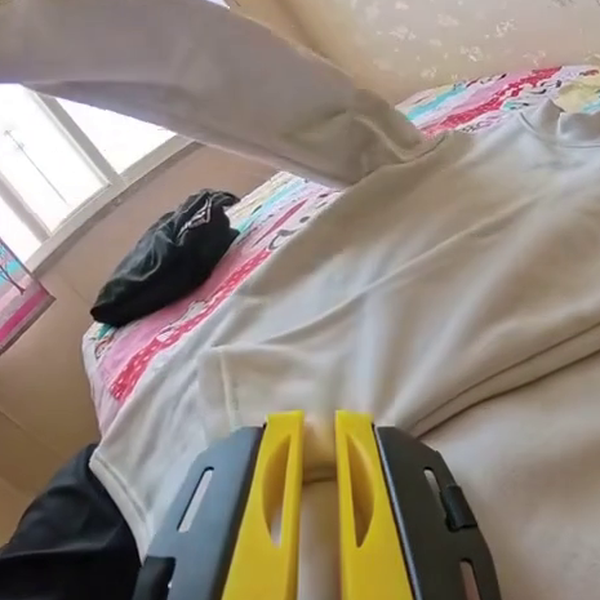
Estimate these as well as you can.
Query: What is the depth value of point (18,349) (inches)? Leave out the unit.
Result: 46
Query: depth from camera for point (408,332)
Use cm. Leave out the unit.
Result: 18
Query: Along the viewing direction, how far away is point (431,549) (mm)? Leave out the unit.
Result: 61
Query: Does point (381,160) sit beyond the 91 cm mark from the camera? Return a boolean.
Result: False
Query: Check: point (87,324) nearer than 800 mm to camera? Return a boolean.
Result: False
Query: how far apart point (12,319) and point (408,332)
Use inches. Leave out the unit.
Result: 55
